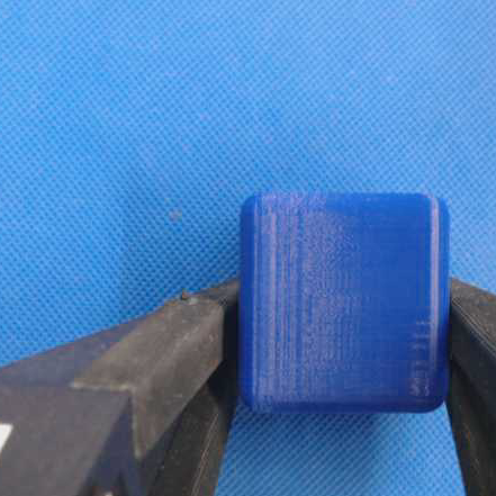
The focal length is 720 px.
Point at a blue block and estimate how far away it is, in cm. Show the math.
Location: (345, 292)
Endpoints: (344, 195), (344, 411)
Size in pixels = 411 − 195 = 216 px
Physical size ≈ 4.0 cm
Depth = focal length × physical size ÷ size in pixels = 720 × 4.0 ÷ 216 = 13.3 cm
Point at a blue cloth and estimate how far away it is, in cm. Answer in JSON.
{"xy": [137, 117], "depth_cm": 17.6}
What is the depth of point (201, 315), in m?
0.128
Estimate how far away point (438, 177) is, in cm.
18.2
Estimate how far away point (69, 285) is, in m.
0.177
